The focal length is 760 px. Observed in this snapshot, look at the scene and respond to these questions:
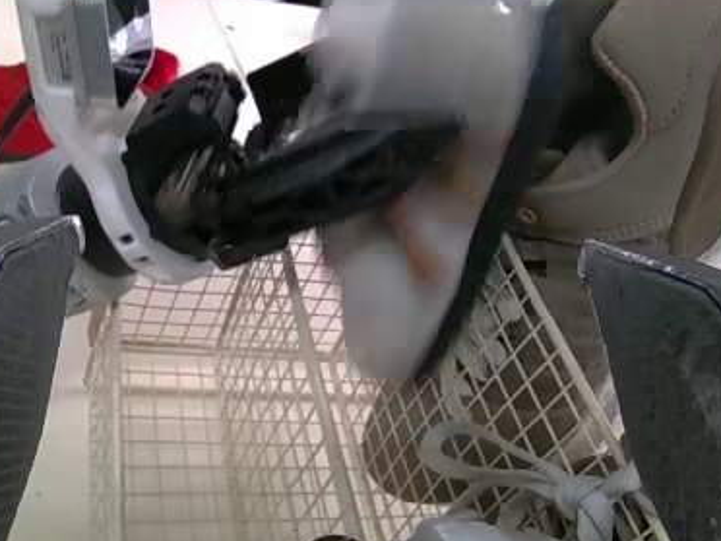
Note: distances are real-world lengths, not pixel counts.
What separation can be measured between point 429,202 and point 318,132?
38 mm

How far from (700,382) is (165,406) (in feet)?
1.122

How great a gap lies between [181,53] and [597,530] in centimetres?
64.4

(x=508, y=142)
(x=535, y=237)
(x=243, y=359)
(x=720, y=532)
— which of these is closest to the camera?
(x=720, y=532)

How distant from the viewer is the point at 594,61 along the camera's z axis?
244 millimetres

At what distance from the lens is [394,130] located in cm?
20.2

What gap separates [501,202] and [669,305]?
0.371 ft

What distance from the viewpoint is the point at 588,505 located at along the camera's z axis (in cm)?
21.8

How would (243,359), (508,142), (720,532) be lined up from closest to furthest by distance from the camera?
(720,532)
(508,142)
(243,359)

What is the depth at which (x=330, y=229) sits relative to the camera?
0.243m

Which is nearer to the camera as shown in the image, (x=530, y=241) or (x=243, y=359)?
(x=530, y=241)

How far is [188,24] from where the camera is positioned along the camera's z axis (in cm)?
77.5

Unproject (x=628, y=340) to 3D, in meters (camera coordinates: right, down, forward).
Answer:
(0.032, 0.008, 0.095)

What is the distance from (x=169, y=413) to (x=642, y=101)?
0.884 ft

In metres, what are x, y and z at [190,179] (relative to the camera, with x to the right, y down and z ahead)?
(-0.054, -0.029, 0.234)

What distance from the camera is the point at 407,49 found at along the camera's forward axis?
0.202 meters

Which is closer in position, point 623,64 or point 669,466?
point 669,466

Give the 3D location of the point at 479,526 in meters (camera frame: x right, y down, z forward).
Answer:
(0.030, 0.065, 0.199)

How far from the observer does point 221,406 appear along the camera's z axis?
0.399 meters

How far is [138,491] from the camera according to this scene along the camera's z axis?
0.354m

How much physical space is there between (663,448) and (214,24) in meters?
0.781

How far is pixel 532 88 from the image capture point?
18.4 cm

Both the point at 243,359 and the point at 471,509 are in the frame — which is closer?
the point at 471,509
